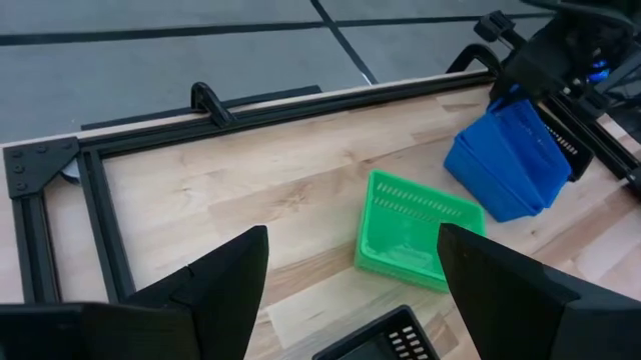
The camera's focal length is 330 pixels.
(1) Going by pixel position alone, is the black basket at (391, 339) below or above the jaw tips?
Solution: below
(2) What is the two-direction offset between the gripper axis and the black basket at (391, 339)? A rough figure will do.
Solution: 6 cm to the right, 21 cm down
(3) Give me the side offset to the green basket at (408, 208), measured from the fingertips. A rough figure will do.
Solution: 10 cm to the right
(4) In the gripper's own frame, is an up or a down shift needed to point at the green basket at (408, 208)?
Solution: down
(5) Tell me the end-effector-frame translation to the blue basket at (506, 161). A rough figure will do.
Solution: 24 cm to the right, 7 cm down, 32 cm forward
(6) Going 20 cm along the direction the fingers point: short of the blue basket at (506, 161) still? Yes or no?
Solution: yes
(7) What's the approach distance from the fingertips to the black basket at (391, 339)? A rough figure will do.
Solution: 17 cm
